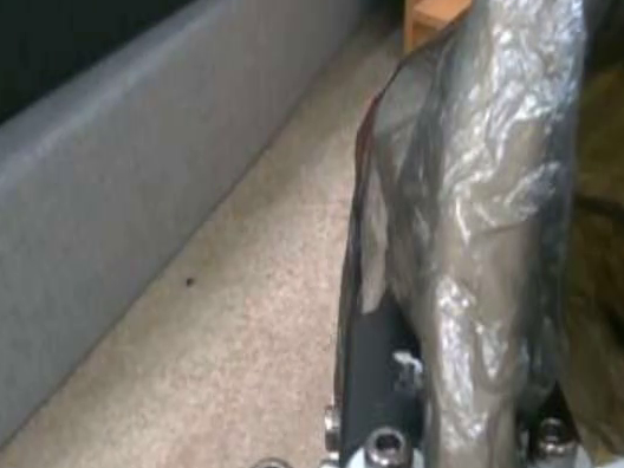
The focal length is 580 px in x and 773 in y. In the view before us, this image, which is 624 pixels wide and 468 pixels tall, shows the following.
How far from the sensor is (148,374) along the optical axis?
1.859 feet

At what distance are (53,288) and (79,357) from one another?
0.074m

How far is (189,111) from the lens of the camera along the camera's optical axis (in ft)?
1.988

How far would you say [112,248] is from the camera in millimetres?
564

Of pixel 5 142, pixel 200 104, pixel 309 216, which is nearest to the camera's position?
pixel 5 142

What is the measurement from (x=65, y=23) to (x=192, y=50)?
130 mm

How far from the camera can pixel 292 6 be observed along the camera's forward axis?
2.367ft

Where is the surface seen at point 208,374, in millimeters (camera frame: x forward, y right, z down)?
(563, -99, 103)

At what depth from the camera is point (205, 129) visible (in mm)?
636

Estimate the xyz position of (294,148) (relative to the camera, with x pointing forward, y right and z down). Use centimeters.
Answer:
(77.1, -2.0, -8.2)

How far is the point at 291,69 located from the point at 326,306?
0.876 feet

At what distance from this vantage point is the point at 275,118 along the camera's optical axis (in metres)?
0.767

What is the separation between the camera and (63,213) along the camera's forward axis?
504 mm

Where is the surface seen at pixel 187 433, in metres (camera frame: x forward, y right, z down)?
(0.525, -0.112, 0.137)

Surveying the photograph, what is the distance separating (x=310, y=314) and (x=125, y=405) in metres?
0.191

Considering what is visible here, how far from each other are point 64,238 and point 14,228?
1.86 inches

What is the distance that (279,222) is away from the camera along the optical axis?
2.252 ft

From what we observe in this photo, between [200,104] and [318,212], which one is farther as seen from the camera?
[318,212]

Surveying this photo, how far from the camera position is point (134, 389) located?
1.829 feet

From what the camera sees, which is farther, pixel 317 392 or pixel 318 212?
pixel 318 212

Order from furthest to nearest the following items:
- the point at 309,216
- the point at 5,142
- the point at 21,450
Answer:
the point at 309,216
the point at 21,450
the point at 5,142

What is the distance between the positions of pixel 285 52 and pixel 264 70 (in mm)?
50

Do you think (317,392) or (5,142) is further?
(317,392)
